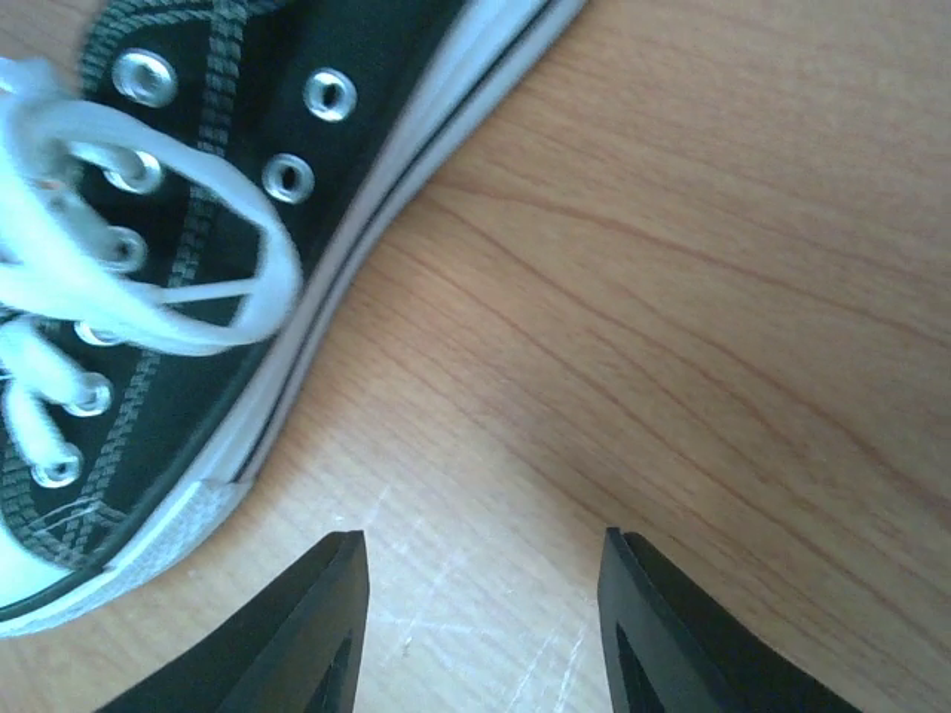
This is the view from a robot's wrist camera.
Query: The shoe relative to the end effector axis, up/down, as seen from the wrist camera? Use millimeters. Just the number. Use signs: + is down.
Result: -48
Query: How far sideways must you move the gripper to be aligned with the shoe? Use millimeters. Just the number. Use signs: + is right.
Result: -58
Query: Approach-axis distance from fingertips to the shoe, please. Use millimeters. Just the number.
Result: 46
